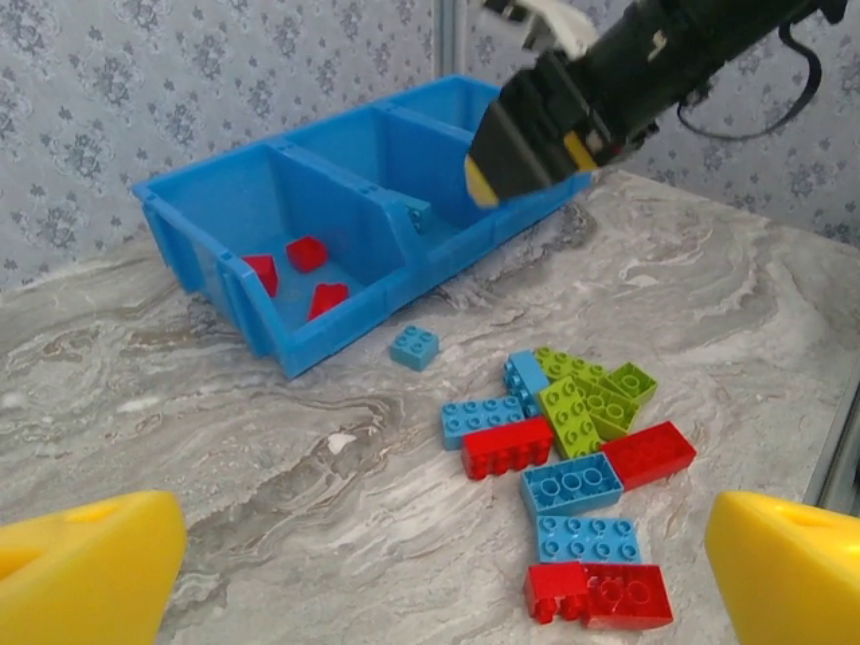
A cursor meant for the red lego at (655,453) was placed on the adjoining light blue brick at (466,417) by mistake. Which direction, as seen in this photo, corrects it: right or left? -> right
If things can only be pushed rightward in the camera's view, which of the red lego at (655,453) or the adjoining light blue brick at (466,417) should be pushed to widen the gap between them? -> the red lego
